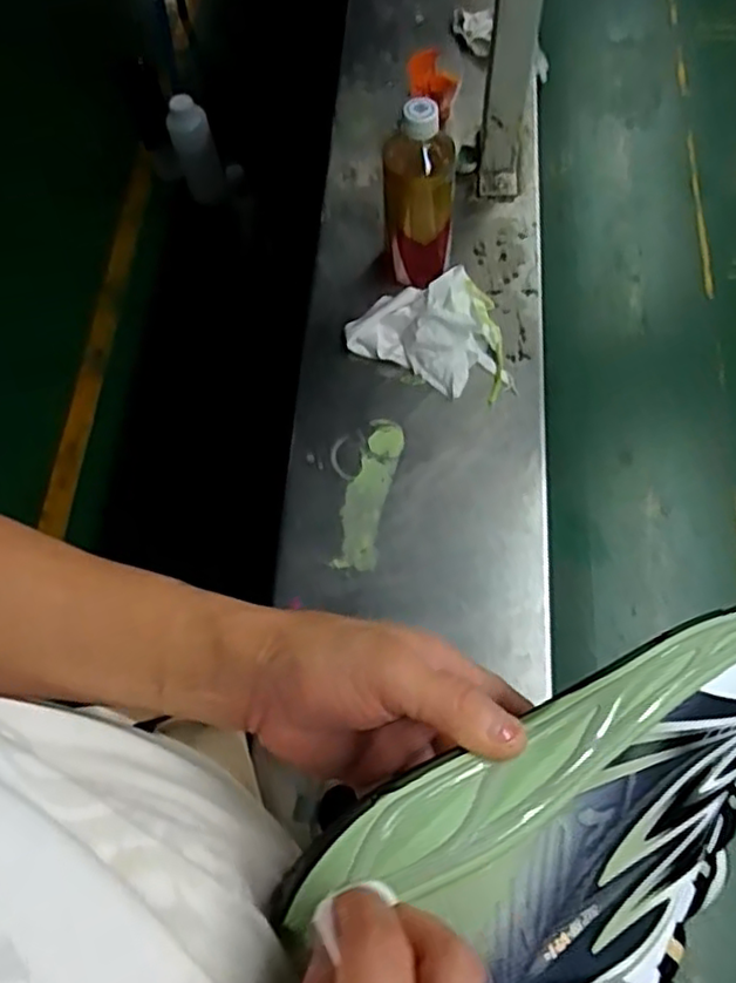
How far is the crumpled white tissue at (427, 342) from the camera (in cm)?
72.9
